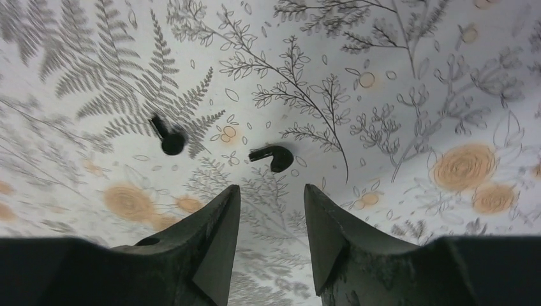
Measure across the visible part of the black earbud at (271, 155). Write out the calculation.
Actual size ≈ 2.5 cm
Edge pixels: (258, 149), (290, 165)
Size in the image = √((290 - 258)² + (165 - 149)²) = 36 px
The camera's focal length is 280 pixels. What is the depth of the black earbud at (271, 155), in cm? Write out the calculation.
Distance = focal length × actual size / size in the image = 280 × 2.5 / 36 = 19.4 cm
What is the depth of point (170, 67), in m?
0.169
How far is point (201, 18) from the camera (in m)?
0.152
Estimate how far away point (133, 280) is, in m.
0.044
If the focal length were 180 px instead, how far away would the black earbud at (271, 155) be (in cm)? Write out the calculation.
Distance = focal length × actual size / size in the image = 180 × 2.5 / 36 = 12.5 cm
